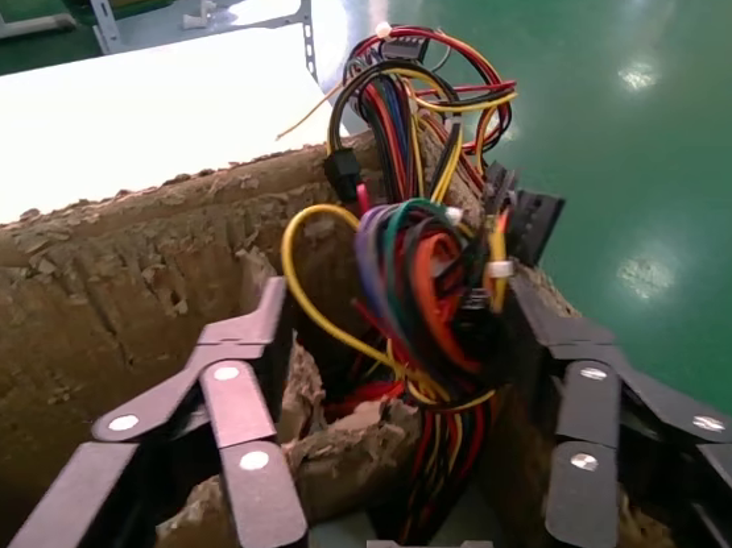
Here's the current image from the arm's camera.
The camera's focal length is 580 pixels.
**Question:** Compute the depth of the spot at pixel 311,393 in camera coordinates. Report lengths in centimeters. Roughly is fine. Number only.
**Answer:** 19

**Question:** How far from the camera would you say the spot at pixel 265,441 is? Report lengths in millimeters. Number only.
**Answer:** 92

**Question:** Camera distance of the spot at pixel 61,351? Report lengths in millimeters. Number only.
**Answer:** 245

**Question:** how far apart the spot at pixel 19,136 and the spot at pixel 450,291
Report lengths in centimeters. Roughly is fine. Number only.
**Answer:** 72

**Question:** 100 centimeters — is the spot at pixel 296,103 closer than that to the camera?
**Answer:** yes

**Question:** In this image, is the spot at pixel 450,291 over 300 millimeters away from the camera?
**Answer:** no

